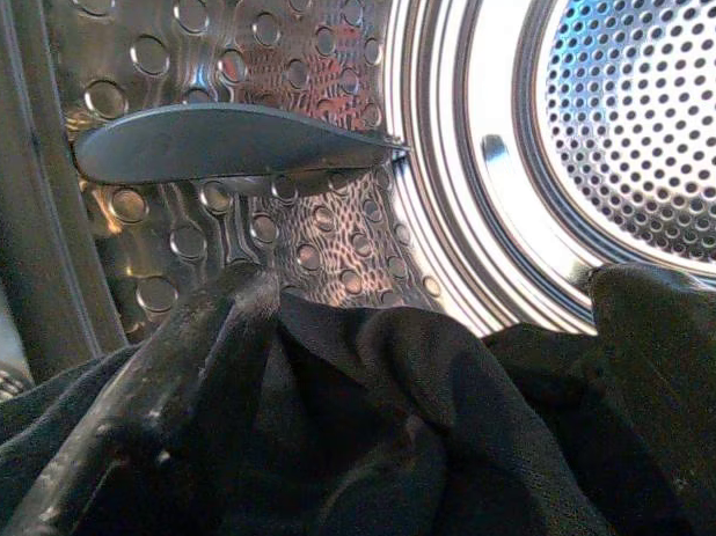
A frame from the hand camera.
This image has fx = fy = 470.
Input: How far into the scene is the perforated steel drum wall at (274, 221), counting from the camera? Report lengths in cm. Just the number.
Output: 34.3
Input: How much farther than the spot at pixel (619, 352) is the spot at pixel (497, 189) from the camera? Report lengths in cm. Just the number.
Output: 37.2
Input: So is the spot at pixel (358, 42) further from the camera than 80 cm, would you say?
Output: No.
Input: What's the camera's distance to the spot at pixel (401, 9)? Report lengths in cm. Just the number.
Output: 42.4
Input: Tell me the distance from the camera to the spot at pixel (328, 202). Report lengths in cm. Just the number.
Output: 40.2
